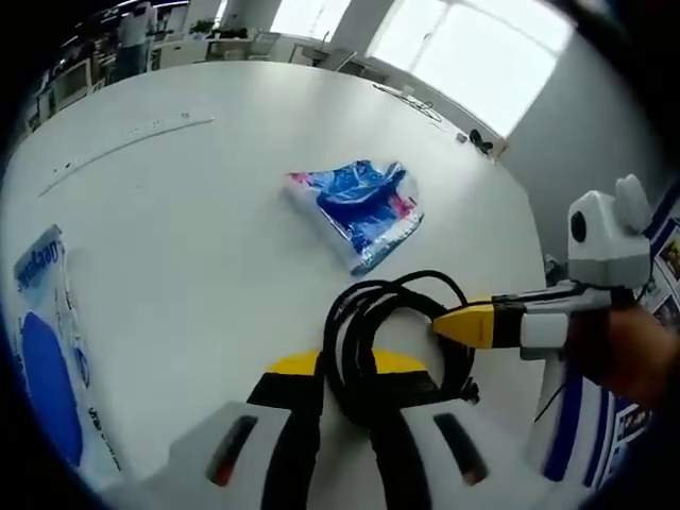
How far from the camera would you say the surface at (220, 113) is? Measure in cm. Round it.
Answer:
Around 24 centimeters.
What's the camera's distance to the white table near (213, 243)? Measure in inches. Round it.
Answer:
Around 5 inches.
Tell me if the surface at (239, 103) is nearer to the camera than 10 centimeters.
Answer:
No.
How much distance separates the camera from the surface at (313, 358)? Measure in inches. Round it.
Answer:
Around 4 inches.
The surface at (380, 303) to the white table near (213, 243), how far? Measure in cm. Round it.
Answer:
Around 12 centimeters.
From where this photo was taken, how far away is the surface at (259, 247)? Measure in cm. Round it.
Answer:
Around 15 centimeters.
